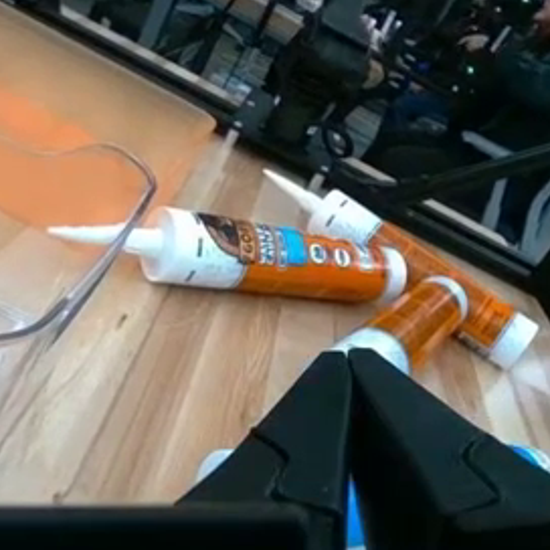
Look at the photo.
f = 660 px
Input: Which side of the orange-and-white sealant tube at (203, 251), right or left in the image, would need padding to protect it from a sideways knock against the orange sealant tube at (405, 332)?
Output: right
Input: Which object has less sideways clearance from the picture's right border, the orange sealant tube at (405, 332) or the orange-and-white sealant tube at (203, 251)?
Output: the orange sealant tube
